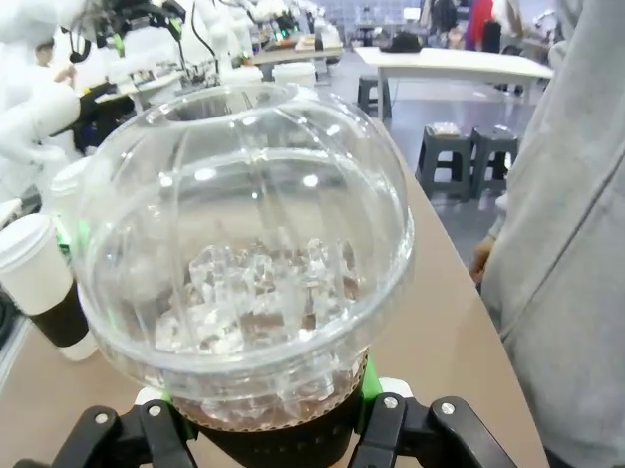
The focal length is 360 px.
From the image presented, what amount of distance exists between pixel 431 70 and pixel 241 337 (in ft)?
6.189

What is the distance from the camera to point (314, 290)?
0.256 feet

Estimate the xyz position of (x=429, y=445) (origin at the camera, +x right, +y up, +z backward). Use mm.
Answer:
(32, -59, -85)

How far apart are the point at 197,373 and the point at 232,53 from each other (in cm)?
253.3

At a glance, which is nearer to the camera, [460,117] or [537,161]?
[537,161]

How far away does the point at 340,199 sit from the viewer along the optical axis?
81mm

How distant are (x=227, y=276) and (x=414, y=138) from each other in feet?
10.295

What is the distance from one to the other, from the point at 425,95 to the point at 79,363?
456.9 cm

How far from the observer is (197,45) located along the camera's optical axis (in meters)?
2.262

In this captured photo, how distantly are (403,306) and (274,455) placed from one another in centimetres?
30.3

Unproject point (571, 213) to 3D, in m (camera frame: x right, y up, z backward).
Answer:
(0.215, 0.018, -0.246)

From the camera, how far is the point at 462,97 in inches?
160.38

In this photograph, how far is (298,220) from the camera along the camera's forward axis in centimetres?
7.9

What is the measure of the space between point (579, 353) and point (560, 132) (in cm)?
19.2

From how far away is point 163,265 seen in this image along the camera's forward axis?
0.077 m

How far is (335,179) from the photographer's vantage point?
0.082 meters

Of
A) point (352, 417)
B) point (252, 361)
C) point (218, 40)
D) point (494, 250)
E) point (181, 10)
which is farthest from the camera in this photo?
point (218, 40)

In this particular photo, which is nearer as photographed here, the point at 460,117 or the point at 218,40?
the point at 218,40

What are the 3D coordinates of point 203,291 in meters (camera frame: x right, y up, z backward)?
(-0.024, -0.013, -0.077)

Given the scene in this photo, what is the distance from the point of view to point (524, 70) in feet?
5.310

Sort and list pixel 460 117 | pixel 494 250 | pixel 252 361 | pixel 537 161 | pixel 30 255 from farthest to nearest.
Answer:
pixel 460 117 → pixel 494 250 → pixel 537 161 → pixel 30 255 → pixel 252 361

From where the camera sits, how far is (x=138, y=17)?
1.433 ft

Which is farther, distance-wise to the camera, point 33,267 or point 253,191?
point 33,267
